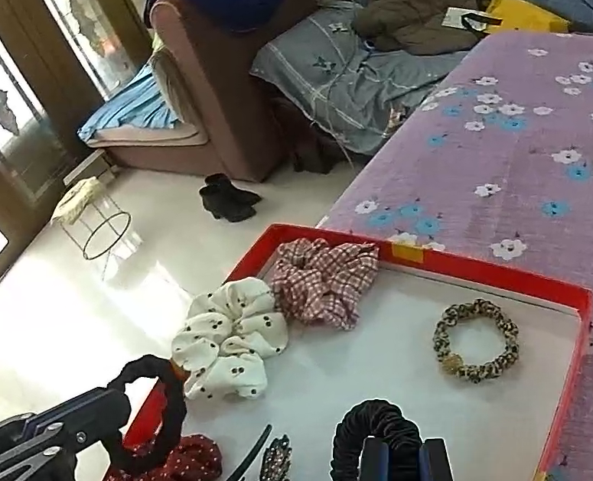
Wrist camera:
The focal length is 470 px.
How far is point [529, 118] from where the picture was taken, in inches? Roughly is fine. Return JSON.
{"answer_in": 18}

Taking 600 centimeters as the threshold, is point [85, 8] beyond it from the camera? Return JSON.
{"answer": false}

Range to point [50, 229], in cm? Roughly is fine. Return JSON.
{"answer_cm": 301}

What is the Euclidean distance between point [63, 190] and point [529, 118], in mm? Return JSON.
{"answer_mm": 3349}

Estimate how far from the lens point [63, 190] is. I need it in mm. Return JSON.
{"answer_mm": 3153}

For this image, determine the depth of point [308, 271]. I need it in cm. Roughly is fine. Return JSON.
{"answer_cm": 34}

